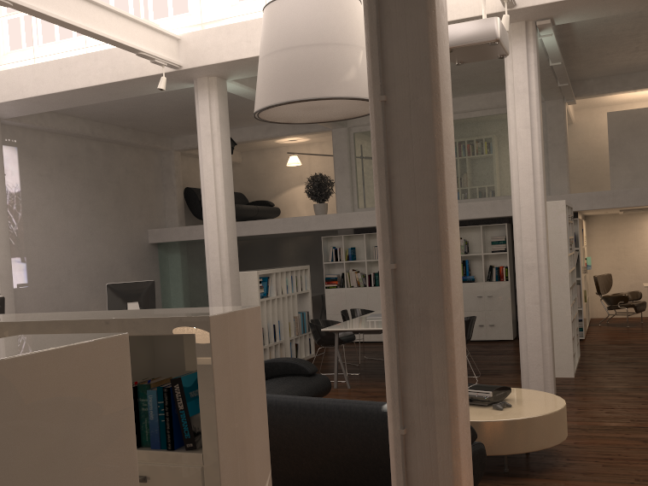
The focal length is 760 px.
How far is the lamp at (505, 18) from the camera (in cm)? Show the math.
Edges: (505, 0), (505, 30)
True size ≈ 35.3 cm
Size in pixels = 30 − 0 = 30 px
Distance from the camera = focal length × true size / size in pixels = 760 × 35.3 / 30 = 894.3 cm
